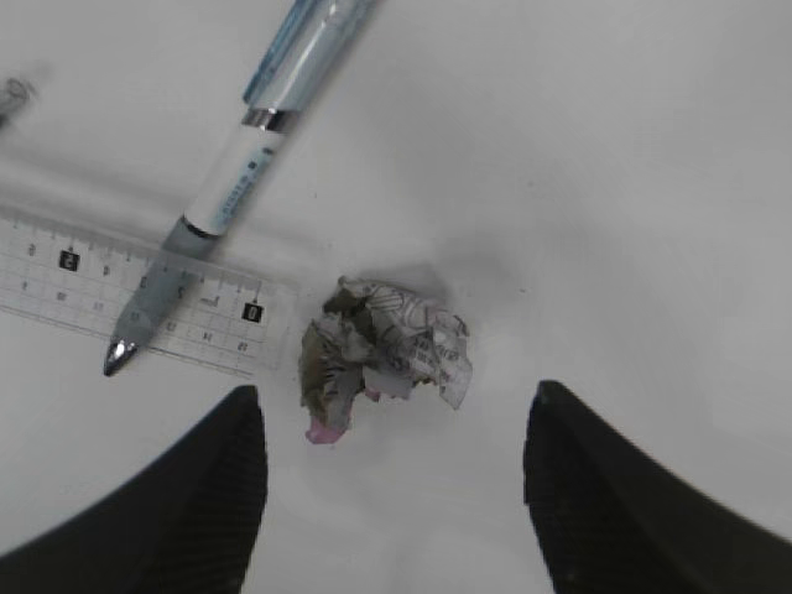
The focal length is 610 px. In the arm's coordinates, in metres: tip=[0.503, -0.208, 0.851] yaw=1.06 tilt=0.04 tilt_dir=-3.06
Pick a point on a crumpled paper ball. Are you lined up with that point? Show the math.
Crumpled paper ball: pixel (384, 352)
Going straight down, the gripper lands at: (393, 286)
Offset right in the picture ~ -0.003 m
Offset up in the picture ~ -0.015 m
Picture right, in the arm's axes = (cos(yaw), sin(yaw)) = (cos(1.06), sin(1.06)) = (0.489, 0.872)
Picture up, in the arm's axes = (-sin(yaw), cos(yaw)) = (-0.872, 0.489)
Move = offset right * picture right + offset up * picture up = -0.003 * (0.489, 0.872) + (-0.015) * (-0.872, 0.489) = (0.012, -0.010) m
New position = tip + move = (0.503, -0.208) + (0.012, -0.010) = (0.515, -0.218) m
Distance to move = sqrt(0.012**2 + (-0.010)**2) = 0.016 m
Lined up (within 0.02 m)? 0.016 < 0.02, so yes
